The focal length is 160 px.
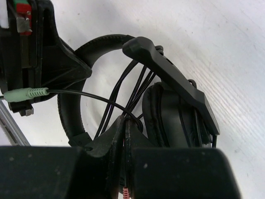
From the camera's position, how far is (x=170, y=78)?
11.4cm

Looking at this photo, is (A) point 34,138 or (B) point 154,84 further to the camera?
(A) point 34,138

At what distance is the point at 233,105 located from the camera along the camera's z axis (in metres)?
0.201

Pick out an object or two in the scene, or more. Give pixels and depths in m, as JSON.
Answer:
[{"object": "oval cup", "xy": [163, 113], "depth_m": 0.154}, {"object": "pale green plug", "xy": [26, 94], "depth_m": 0.133}]

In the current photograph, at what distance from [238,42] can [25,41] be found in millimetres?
221

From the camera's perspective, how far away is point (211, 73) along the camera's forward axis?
0.207 m

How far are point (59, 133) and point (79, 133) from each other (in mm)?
91

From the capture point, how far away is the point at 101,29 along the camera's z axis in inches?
9.92

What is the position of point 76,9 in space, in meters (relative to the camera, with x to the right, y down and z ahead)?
(-0.093, -0.152, 0.264)

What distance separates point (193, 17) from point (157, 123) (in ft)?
0.497

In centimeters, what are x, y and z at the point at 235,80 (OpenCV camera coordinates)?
(12.7, -2.6, 19.9)

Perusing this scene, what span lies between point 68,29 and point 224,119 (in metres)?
0.275

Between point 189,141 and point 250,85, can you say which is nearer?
point 189,141

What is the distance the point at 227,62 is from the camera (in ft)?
0.656

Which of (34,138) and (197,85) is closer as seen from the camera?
(197,85)

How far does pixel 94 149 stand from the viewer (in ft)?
0.241

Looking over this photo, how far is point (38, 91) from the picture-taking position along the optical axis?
0.463 ft

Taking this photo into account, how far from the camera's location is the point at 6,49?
0.330 ft
